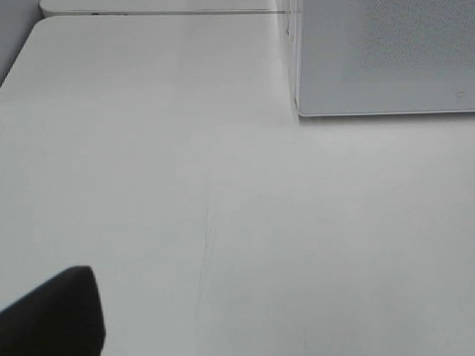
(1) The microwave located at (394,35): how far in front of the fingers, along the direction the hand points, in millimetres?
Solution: 382 millimetres from the fingertips.
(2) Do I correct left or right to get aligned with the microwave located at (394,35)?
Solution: right
